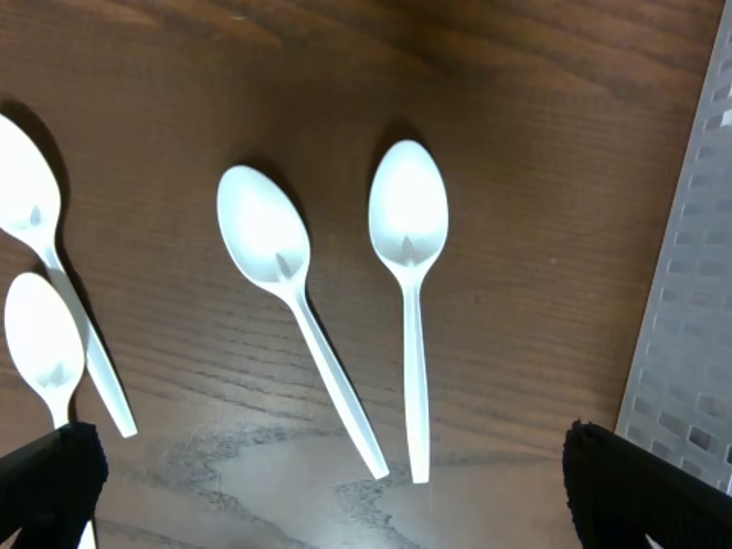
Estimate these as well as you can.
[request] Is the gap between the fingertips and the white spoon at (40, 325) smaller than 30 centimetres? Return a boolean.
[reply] True
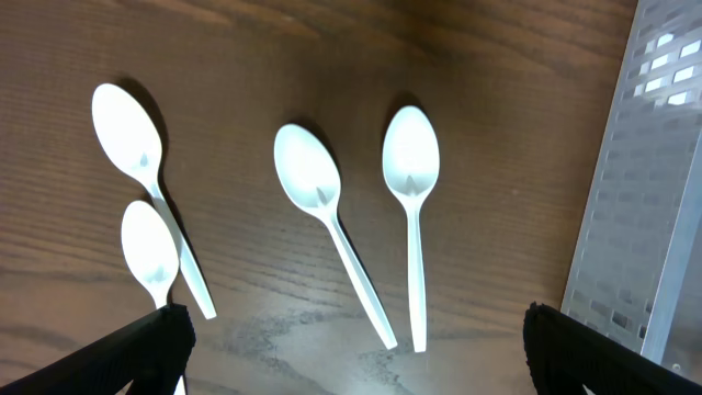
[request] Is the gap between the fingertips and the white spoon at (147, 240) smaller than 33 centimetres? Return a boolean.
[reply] True
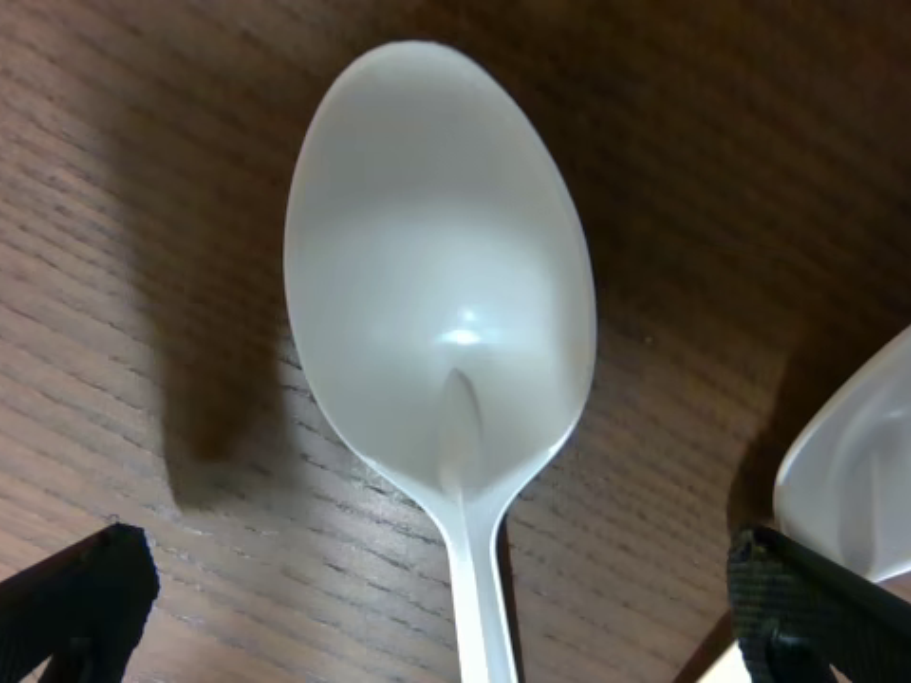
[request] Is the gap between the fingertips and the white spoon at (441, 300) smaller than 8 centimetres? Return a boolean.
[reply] True
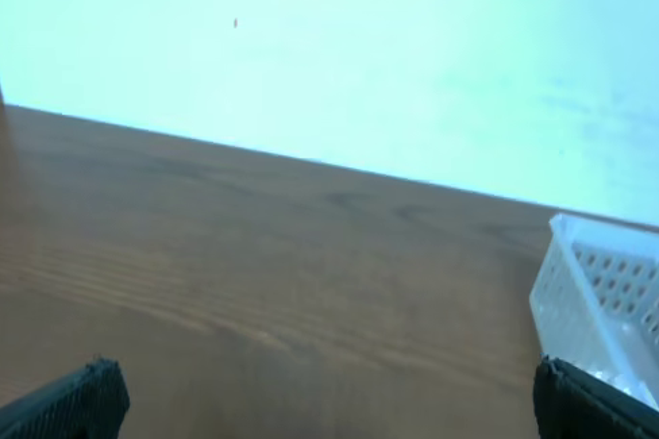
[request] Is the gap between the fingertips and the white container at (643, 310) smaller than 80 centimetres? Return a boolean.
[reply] True
